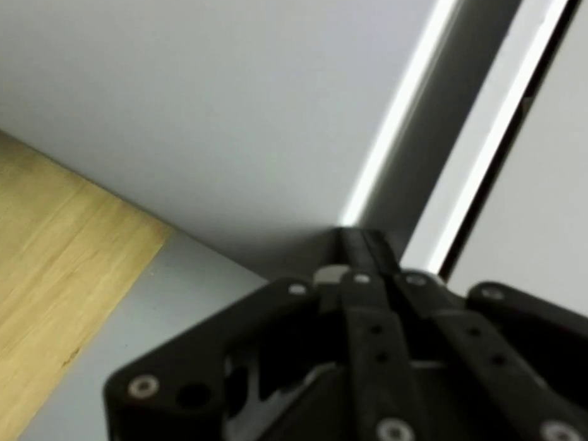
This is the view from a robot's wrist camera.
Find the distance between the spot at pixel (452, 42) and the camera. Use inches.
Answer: 6.4 in
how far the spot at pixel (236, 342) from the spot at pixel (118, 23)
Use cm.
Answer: 15.3 cm
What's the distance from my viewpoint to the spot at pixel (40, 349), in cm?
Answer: 53.7 cm
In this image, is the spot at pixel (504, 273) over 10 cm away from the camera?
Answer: yes
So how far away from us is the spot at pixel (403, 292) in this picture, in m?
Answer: 0.123 m
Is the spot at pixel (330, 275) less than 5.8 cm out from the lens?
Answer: no
